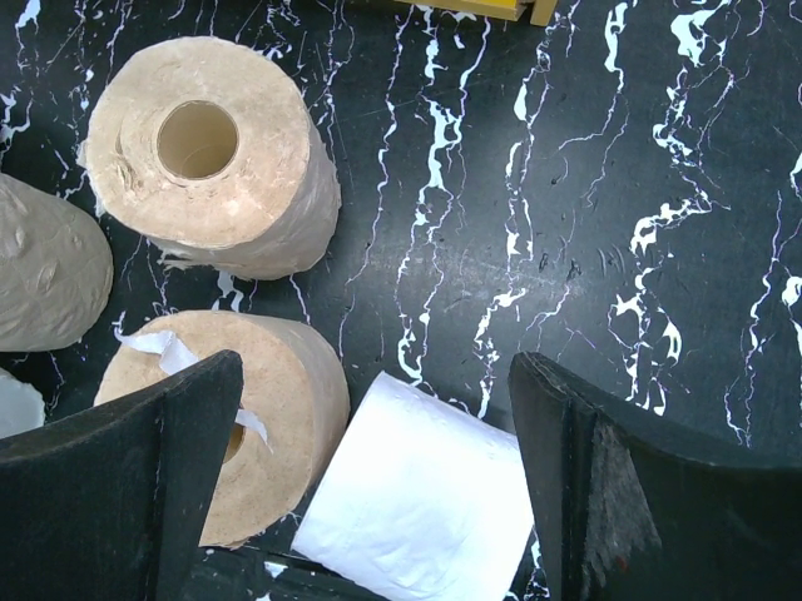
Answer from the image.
**Would pulling the tan roll @ (57,272) toward the loose-sheet roll @ (419,513) mean dragging it to the right in the image?**
yes

**To set a block down between the loose-sheet roll @ (419,513) and the tan roll @ (57,272) in the image, which side of the tan roll @ (57,272) should it go on, left or right?**
right

**Discarding the one that sits lower in the picture, which of the loose-sheet roll @ (419,513) or the tan roll @ (57,272) is kept?**
the tan roll

**If paint floods the photo upward from the bottom, does the tan roll @ (57,272) stay clear of it longer than the loose-sheet roll @ (419,513)?**
yes

